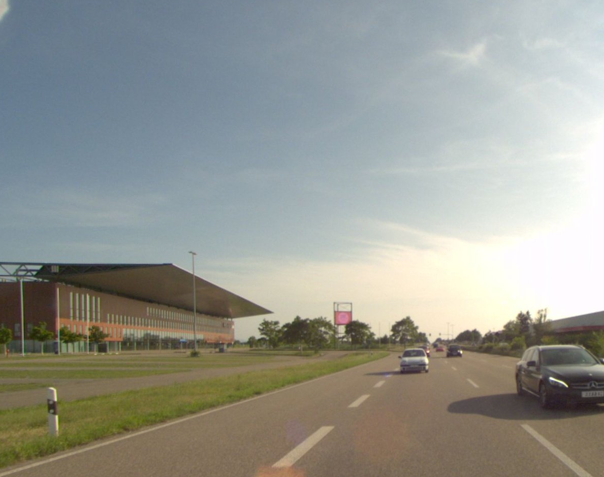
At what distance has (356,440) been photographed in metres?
7.85

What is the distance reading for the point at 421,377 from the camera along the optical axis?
2179 centimetres

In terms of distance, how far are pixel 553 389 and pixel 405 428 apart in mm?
4493

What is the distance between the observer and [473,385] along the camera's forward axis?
16.3 metres

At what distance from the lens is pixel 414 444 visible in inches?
279

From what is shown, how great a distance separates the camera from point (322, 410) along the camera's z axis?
39.9 ft

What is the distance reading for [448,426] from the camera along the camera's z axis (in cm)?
832

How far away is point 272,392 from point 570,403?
11.3 meters

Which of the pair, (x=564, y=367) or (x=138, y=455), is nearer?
(x=138, y=455)

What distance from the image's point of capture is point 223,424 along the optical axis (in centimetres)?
1094

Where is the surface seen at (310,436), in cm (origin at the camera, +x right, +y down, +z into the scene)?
(12, 374, 864)

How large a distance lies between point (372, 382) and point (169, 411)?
30.5 ft

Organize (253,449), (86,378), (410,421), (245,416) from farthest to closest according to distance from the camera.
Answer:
(86,378)
(245,416)
(410,421)
(253,449)

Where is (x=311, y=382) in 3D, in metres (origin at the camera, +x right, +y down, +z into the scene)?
(0.40, 6.86, 22.26)

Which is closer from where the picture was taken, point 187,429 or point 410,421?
point 410,421

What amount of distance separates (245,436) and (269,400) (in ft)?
21.6

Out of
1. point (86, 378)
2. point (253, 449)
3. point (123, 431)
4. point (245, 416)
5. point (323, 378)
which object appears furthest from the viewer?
point (86, 378)

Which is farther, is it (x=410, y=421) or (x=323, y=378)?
(x=323, y=378)

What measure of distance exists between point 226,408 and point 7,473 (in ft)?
23.0

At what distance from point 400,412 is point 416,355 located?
1719 cm

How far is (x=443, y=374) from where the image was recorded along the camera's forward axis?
23155 millimetres

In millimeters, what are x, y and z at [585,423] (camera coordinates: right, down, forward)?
(5464, 3456, 7530)

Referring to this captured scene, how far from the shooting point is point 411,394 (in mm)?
14425
